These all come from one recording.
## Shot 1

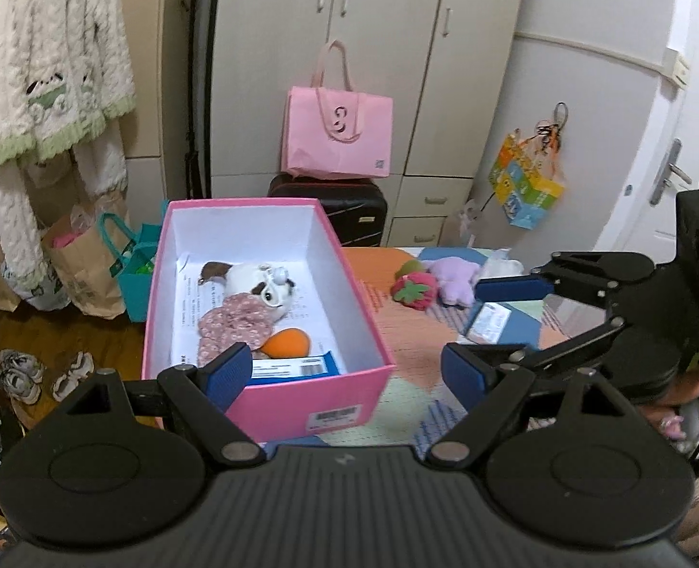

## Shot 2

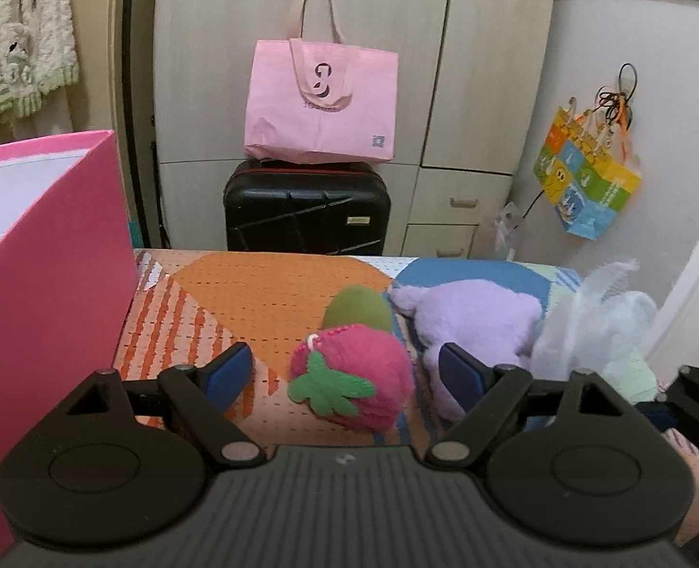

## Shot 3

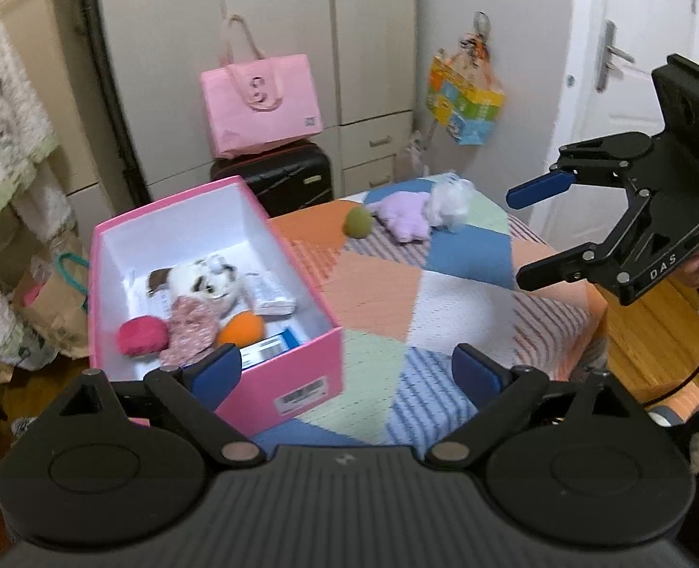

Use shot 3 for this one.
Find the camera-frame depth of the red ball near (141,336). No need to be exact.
The camera is 322 mm from the red ball near (141,336).
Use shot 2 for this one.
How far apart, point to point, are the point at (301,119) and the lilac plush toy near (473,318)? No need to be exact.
Just about 623 mm.
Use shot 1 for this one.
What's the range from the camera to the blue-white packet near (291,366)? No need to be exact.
The depth is 369 mm.
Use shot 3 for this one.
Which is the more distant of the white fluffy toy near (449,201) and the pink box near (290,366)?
Farther: the white fluffy toy
